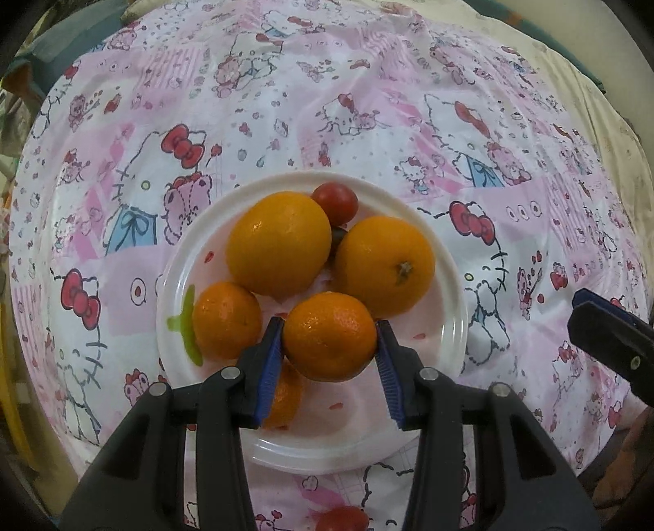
Is point (298, 451) nearer the camera than point (175, 277), or is it the reverse? Reply in plain English. Answer: When point (298, 451) and point (175, 277) are compared by distance to the camera, the closer is point (298, 451).
Work out which of point (506, 420) and point (228, 101) is closer to the camera. Reply in plain English. Answer: Of the two, point (506, 420) and point (228, 101), the one nearest the camera is point (506, 420).
Figure out whether point (383, 175) or point (149, 364) is nearer the camera. Reply in plain English. Answer: From the camera's viewpoint, the closer of point (149, 364) and point (383, 175) is point (149, 364).
does point (317, 193) sit further than 7cm away from the lens
Answer yes or no. Answer: Yes
